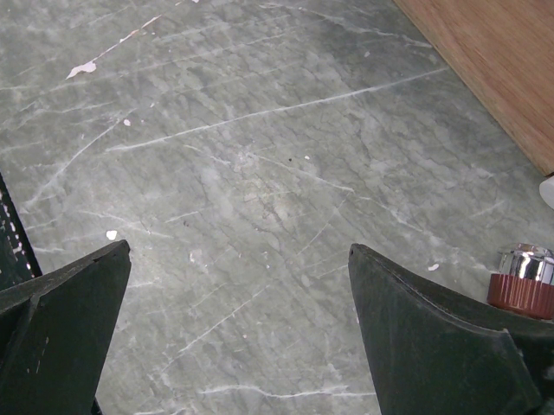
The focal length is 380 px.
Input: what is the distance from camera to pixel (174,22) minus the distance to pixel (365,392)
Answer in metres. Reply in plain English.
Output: Seen from the camera, pixel (174,22) lies further off than pixel (365,392) by about 0.089m.
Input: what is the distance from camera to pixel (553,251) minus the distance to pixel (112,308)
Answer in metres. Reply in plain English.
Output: Seen from the camera, pixel (553,251) lies further off than pixel (112,308) by about 0.153m.
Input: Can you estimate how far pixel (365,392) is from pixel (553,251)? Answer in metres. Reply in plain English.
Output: The vector from pixel (553,251) to pixel (365,392) has a length of 0.170m.
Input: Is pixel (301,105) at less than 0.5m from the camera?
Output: Yes
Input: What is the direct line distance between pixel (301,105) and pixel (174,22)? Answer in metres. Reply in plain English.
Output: Taking depth into account, pixel (301,105) and pixel (174,22) are 0.159m apart.
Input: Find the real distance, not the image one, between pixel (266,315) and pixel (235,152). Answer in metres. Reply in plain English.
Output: Going straight from pixel (266,315) to pixel (235,152) covers 0.139m.
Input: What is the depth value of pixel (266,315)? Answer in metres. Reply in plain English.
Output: From the lens, pixel (266,315) is about 0.293m away.
